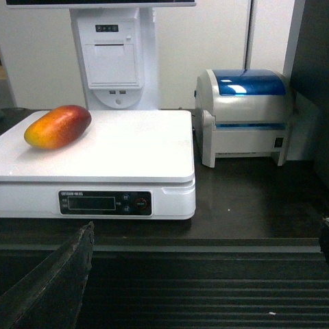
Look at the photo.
Question: How wide should I open the fingers to get around the dark red mango @ [57, 127]?
Answer: about 0.059 meters

Question: Can u tell how long the dark red mango @ [57, 127] is
Answer: about 0.109 meters

Question: Range to the white-and-blue printer @ [244, 112]?
Answer: about 0.513 meters

